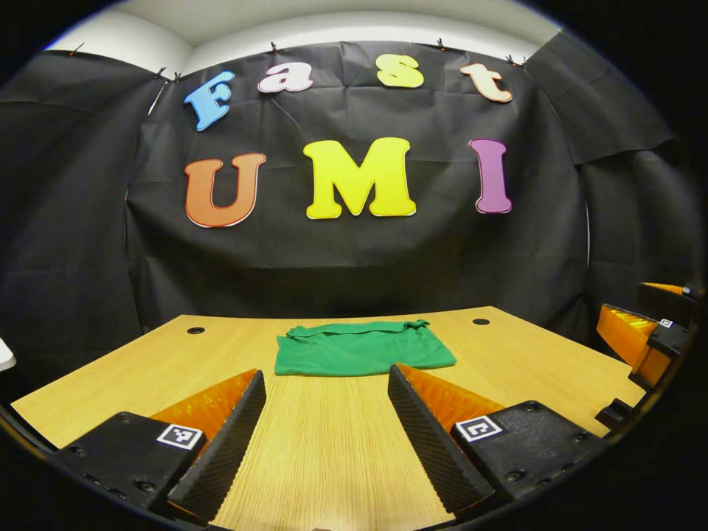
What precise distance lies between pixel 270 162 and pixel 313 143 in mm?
165

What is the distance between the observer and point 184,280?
677 millimetres

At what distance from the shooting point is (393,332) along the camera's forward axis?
568mm

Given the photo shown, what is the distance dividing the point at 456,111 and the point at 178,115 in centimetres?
115.0

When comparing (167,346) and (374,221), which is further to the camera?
(374,221)

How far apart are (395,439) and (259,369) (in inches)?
11.51

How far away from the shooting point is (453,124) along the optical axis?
670 millimetres

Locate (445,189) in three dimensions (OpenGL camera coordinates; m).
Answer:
(0.303, 0.280, -0.697)

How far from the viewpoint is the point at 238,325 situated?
607 millimetres

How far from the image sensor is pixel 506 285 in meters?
0.755

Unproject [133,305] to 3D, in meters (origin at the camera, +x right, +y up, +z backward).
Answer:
(-0.825, -0.173, -0.591)

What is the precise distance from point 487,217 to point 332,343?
2.287ft

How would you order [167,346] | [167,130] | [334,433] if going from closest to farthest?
[334,433] → [167,346] → [167,130]

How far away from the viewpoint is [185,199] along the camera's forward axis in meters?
0.650

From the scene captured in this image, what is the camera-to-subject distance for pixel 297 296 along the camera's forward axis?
73.9cm

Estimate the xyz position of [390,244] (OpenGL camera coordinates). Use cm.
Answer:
(11.5, 7.4, -72.6)

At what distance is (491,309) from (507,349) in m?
0.315

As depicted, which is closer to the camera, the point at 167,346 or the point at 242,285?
the point at 167,346

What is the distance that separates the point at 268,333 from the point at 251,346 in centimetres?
8.4

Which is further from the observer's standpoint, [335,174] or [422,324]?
[335,174]

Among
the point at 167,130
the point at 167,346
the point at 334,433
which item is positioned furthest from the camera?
the point at 167,130

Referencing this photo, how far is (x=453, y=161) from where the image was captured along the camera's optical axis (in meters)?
0.684

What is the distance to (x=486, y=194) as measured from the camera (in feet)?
2.281
